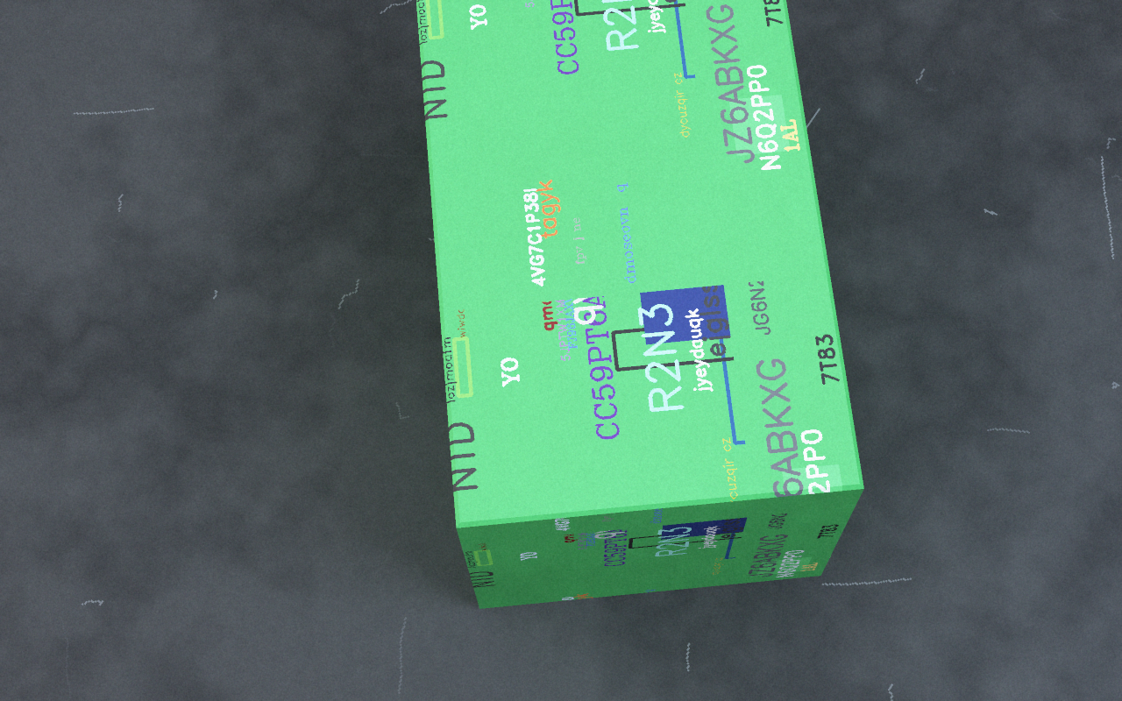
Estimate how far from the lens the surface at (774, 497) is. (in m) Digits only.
0.34

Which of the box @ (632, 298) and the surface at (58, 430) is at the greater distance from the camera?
surface at (58, 430)

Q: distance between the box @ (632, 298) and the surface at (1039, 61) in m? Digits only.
0.16

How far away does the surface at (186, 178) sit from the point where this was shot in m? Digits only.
0.45

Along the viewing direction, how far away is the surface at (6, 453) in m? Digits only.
0.42

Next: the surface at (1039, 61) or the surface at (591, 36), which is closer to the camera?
surface at (591, 36)

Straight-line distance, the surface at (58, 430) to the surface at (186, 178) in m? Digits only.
0.07

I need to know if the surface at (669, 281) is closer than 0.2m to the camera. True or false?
False.

